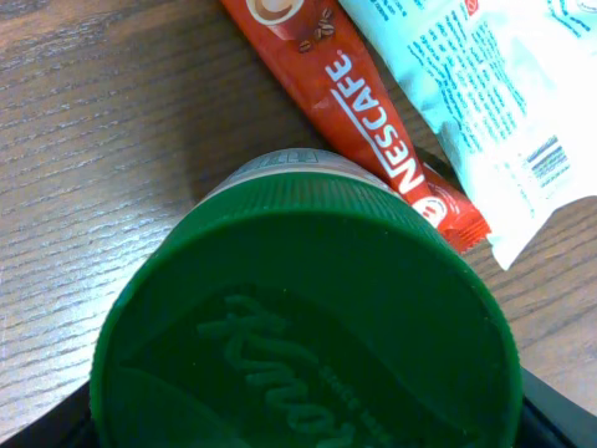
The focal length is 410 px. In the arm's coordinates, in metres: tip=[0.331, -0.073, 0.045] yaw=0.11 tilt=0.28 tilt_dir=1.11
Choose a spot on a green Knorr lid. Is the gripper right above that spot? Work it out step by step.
Green Knorr lid: at (305, 325)
Going straight down, the gripper lands at: (271, 289)
Offset right in the image ≈ -0.001 m
Offset up in the image ≈ 0.023 m, ignoring height (the point only appears below the landing spot because of the viewpoint)
Image right, in the arm's axes = (cos(yaw), sin(yaw)) = (cos(0.11), sin(0.11)) = (0.994, 0.110)
Image up, in the arm's axes = (-sin(yaw), cos(yaw)) = (-0.110, 0.994)
Move = offset right × image right + offset up × image up = -0.001 × (0.994, 0.110) + 0.023 × (-0.110, 0.994) = (-0.004, 0.023) m
New position = tip + move = (0.331, -0.073) + (-0.004, 0.023) = (0.327, -0.050) m
Length of the move = √((-0.004)² + 0.023²) = 0.023 m
Lined up (within 0.02 m)? 0.023 ≥ 0.02, so no
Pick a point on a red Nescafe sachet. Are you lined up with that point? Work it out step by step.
Red Nescafe sachet: at (361, 112)
Going straight down, the gripper lands at: (271, 289)
Offset right in the image ≈ 0.027 m
Offset up in the image ≈ 0.061 m
Image right, in the arm's axes = (cos(yaw), sin(yaw)) = (cos(0.11), sin(0.11)) = (0.994, 0.110)
Image up, in the arm's axes = (-sin(yaw), cos(yaw)) = (-0.110, 0.994)
Move = offset right × image right + offset up × image up = 0.027 × (0.994, 0.110) + 0.061 × (-0.110, 0.994) = (0.020, 0.064) m
New position = tip + move = (0.331, -0.073) + (0.020, 0.064) = (0.351, -0.009) m
Length of the move = √(0.020² + 0.064²) = 0.067 m
Lined up (within 0.02 m)? 0.067 ≥ 0.02, so no
